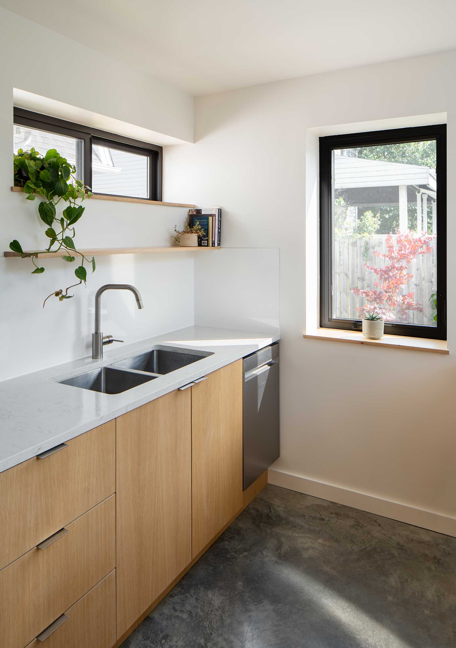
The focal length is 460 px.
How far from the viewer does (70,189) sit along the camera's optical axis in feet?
6.59

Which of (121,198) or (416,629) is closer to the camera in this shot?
(416,629)

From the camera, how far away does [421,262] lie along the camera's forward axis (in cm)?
259

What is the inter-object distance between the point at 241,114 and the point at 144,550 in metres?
2.44

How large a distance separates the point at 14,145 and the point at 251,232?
139 centimetres

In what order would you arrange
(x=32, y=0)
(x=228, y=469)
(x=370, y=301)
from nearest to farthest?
(x=32, y=0), (x=228, y=469), (x=370, y=301)

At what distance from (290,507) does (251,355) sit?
948mm

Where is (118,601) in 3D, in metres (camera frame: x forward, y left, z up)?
(1.62, 0.39, -0.99)

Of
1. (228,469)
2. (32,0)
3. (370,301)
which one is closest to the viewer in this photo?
(32,0)

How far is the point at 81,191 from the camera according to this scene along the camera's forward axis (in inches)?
82.4

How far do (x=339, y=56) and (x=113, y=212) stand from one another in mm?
1419

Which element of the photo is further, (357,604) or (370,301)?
(370,301)

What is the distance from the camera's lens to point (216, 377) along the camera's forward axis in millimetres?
2164

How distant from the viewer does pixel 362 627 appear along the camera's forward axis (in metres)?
1.83

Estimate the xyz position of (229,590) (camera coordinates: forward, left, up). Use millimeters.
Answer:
(2012, -7, -1176)

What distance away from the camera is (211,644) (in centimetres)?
174

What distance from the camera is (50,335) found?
2.12 meters

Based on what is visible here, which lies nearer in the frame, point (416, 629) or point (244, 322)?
point (416, 629)

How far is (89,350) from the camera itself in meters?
2.33

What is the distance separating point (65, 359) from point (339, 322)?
64.1 inches

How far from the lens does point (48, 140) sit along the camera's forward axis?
7.50 feet

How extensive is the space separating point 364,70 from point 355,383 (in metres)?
1.72

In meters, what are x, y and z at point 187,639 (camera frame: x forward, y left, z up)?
(1.76, 0.16, -1.22)
